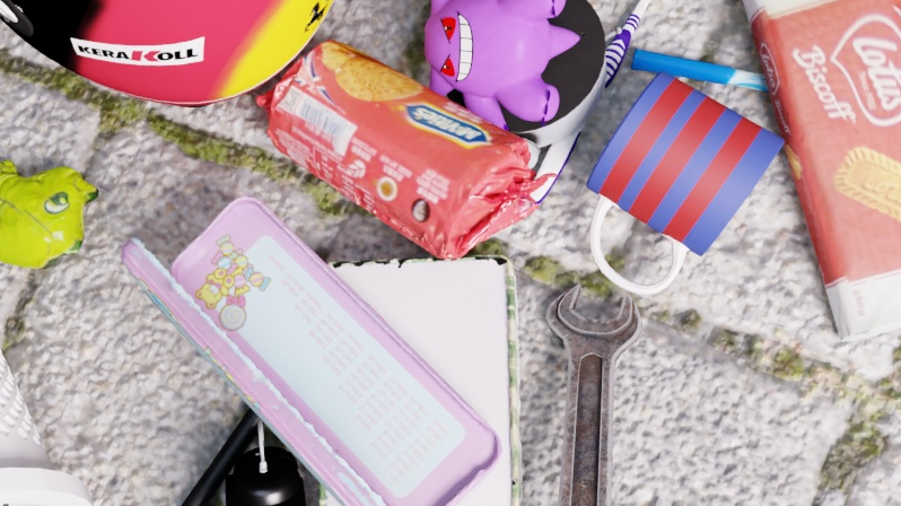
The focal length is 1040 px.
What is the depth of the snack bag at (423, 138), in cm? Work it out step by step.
Edges: (285, 73), (516, 223)
Real size ≈ 15.7 cm
Size in pixels = √((516 − 285)² + (223 − 73)²) = 275 px
Depth = focal length × real size / size in pixels = 1040 × 15.7 / 275 = 59.4 cm
